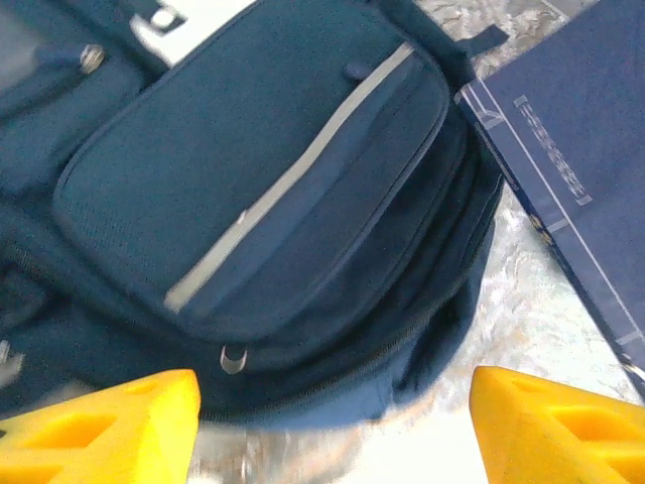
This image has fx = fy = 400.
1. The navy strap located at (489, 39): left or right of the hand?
right
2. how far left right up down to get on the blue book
8.8 centimetres right, 5.0 centimetres up
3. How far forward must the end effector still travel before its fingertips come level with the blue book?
about 9.2 centimetres
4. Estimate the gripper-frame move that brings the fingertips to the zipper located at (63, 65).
17.7 centimetres left, 6.6 centimetres up, 21.1 centimetres forward
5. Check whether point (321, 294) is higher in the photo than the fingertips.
yes
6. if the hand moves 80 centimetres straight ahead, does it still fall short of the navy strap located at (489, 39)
no
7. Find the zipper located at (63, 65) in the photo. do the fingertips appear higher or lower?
lower
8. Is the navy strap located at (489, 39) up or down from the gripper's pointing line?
up
